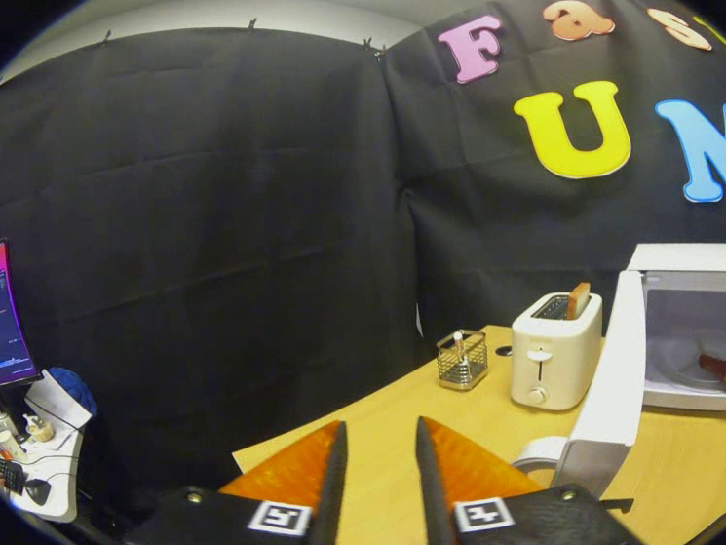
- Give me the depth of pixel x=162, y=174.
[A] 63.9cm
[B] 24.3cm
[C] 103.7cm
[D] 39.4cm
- A
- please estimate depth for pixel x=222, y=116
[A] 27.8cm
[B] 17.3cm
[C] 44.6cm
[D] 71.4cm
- D
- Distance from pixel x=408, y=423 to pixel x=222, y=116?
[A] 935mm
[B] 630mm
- A
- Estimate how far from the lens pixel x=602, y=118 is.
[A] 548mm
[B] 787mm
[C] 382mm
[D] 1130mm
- A
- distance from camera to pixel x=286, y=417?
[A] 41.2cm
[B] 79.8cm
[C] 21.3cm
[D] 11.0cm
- B
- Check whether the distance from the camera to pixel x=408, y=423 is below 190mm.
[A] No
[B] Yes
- A
